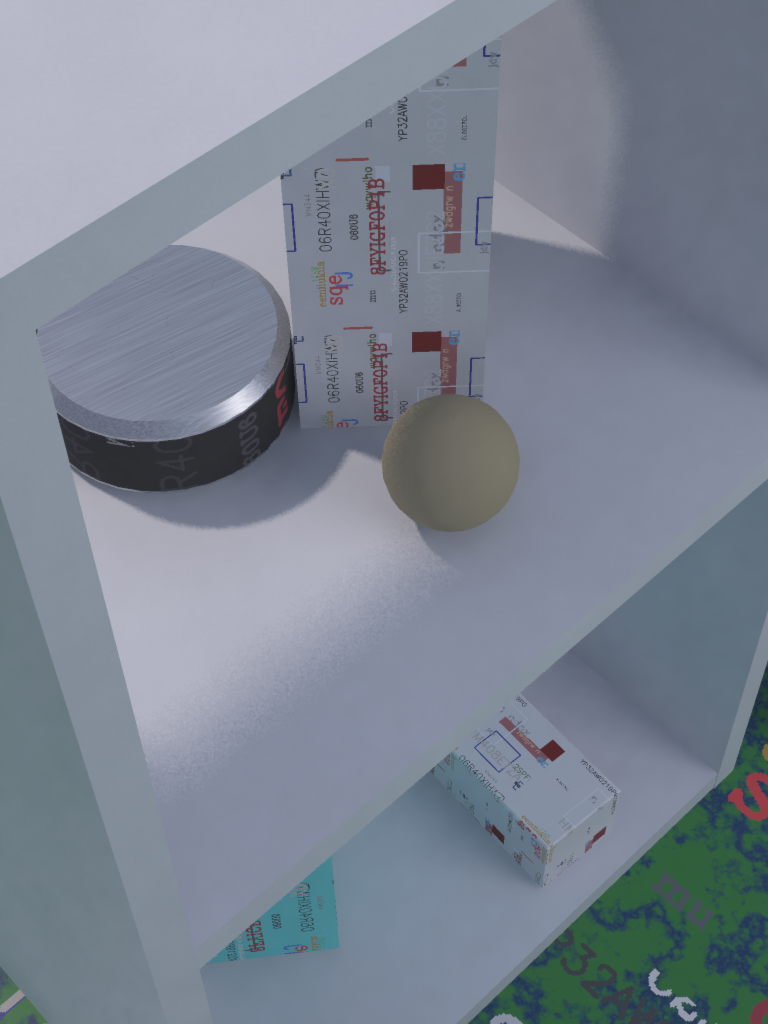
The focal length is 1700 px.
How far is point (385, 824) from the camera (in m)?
0.759
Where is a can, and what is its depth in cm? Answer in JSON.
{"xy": [172, 372], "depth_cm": 53.4}
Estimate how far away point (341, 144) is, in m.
0.467
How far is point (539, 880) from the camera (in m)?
0.736
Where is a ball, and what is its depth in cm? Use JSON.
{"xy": [450, 462], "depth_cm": 50.6}
